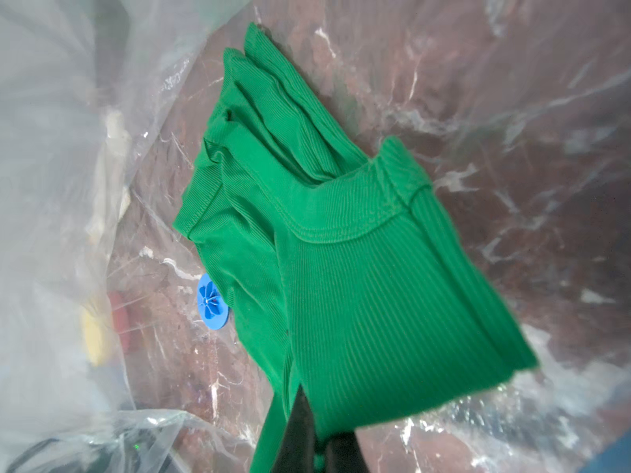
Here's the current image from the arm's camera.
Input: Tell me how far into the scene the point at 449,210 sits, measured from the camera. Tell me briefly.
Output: I'd estimate 141 mm.
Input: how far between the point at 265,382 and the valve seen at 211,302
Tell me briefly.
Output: About 93 mm, straight-line.
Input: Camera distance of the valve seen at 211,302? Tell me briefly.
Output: It's 272 mm away.
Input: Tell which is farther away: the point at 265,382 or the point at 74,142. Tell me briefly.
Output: Probably the point at 74,142.
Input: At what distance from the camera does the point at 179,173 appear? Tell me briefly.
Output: It's roughly 308 mm from the lens.
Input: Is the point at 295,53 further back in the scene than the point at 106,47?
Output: no
